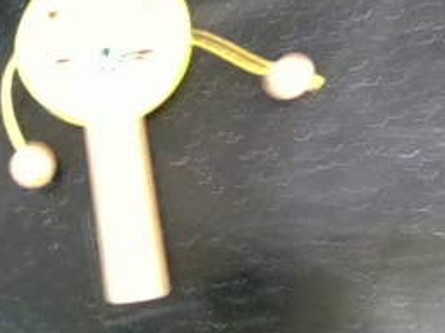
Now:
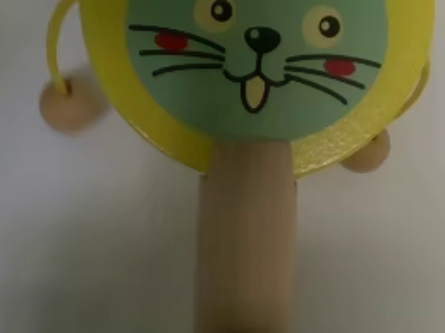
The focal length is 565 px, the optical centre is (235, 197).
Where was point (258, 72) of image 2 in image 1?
moved
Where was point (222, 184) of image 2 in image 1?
moved
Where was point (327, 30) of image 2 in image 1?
moved
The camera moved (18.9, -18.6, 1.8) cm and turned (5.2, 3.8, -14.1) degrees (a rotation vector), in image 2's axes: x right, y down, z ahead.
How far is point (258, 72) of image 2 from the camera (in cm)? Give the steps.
In image 1: it moved, so can't triangulate
Depth ≈ 8.7 cm
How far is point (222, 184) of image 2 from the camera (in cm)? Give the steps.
In image 1: it moved, so can't triangulate
Depth ≈ 8.7 cm
